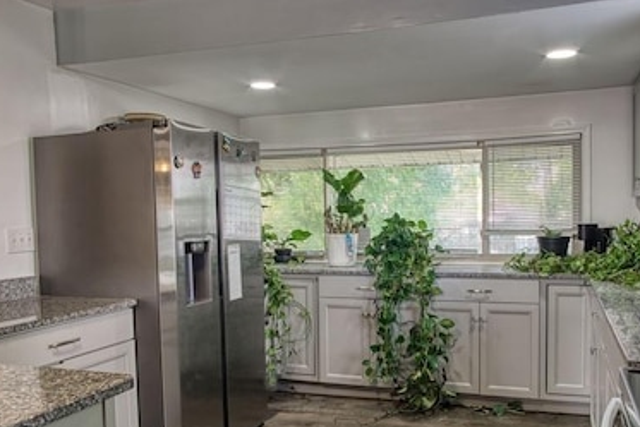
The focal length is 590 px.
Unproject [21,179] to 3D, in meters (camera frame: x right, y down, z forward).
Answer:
(-1.43, -0.16, 2.96)

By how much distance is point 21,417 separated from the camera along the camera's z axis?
1.16 meters

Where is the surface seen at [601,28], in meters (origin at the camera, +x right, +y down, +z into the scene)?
(1.29, -0.84, 2.66)

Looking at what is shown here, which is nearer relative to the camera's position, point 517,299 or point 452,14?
point 452,14

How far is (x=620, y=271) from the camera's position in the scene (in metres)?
3.01

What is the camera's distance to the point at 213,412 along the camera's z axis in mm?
3034

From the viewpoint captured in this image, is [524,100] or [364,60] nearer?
[364,60]

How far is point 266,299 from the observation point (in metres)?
4.05

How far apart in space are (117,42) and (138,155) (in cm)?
70

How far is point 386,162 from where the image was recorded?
4594mm

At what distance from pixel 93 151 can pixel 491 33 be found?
1957mm

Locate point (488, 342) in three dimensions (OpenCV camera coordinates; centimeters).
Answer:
(108, 83, 365)

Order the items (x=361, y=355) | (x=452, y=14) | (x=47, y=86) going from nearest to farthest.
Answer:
(x=452, y=14)
(x=47, y=86)
(x=361, y=355)

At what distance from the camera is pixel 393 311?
12.2 ft

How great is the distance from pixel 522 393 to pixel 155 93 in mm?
3110

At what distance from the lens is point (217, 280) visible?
309cm

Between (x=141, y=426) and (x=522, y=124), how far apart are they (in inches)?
123

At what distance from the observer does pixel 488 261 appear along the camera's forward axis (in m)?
4.28

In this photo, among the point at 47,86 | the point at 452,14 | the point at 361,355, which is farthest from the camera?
the point at 361,355

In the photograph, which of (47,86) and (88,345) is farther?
(47,86)

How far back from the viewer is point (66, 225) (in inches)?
116

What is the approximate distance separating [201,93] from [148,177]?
57.2 inches

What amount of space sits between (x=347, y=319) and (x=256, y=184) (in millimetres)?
1163
